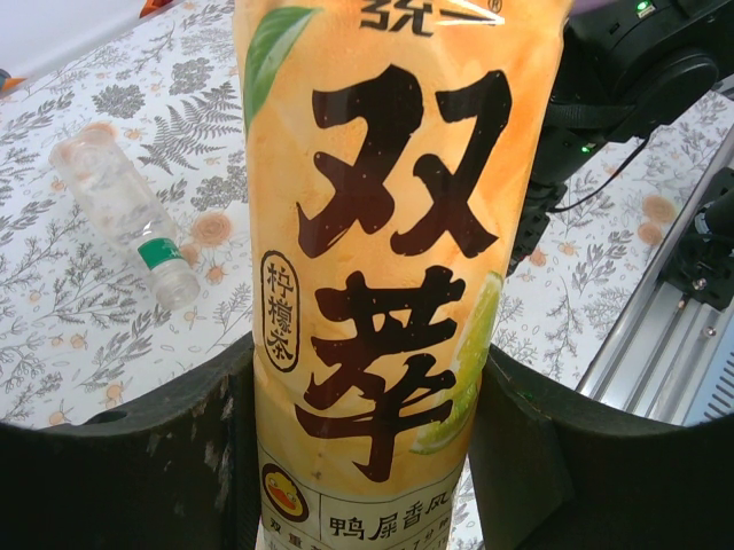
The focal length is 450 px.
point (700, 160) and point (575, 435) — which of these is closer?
point (575, 435)

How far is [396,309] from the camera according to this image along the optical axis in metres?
0.077

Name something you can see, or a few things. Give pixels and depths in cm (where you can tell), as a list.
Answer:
- clear bottle (122, 218)
- amber bottle (389, 265): 7.4 cm

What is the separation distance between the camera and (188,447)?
73 mm

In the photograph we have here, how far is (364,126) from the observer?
6.6 cm

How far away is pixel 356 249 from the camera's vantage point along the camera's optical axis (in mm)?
73

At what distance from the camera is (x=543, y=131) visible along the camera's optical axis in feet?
0.918

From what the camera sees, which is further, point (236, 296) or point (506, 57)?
point (236, 296)

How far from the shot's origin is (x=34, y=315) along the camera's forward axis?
16.41 inches

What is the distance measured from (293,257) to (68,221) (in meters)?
0.488

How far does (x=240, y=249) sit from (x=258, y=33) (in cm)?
40.7

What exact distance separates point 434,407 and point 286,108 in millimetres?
62

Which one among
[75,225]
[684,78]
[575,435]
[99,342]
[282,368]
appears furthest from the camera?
[75,225]

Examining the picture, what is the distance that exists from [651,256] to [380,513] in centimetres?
50.9

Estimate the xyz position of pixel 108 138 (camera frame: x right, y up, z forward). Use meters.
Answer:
(-0.288, 0.157, 0.505)

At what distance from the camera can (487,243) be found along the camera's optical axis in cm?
8.0

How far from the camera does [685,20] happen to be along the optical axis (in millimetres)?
213

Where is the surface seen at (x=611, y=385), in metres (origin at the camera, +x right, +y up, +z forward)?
(0.236, -0.104, 0.422)
